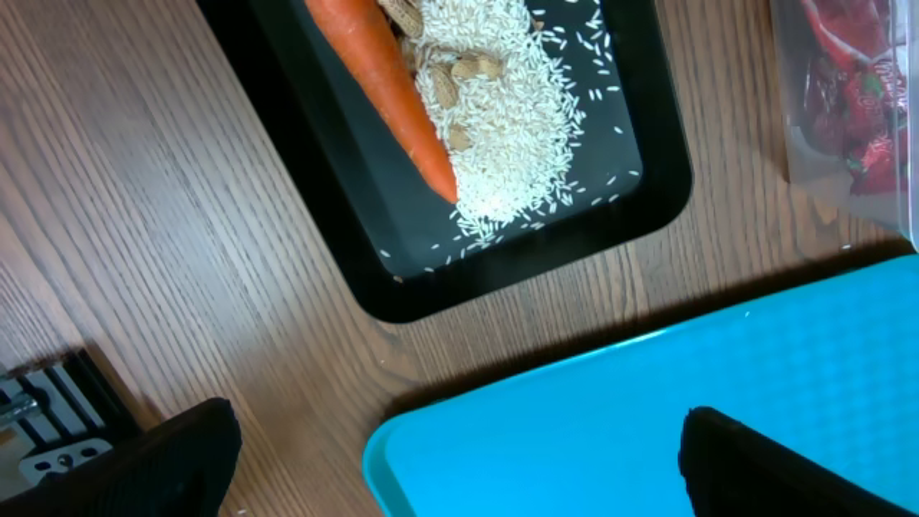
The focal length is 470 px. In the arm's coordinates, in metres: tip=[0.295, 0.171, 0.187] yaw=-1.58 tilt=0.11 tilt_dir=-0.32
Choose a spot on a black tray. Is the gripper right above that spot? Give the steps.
Black tray: at (430, 293)
Going straight down, the gripper lands at: (449, 205)
Offset right in the picture ≈ -0.012 m
Offset up in the picture ≈ -0.051 m
Picture right, in the arm's axes = (cos(yaw), sin(yaw)) = (cos(-1.58), sin(-1.58)) = (-0.009, -1.000)
Picture up, in the arm's axes = (-sin(yaw), cos(yaw)) = (1.000, -0.009)
Move = offset right × picture right + offset up × picture up = -0.012 × (-0.009, -1.000) + (-0.051) × (1.000, -0.009) = (-0.051, 0.012) m
Target = tip + move = (0.295, 0.171) + (-0.051, 0.012) = (0.244, 0.183) m
Length of the move = √((-0.051)² + 0.012²) = 0.052 m
Lined up (within 0.02 m)? 0.052 ≥ 0.02, so no
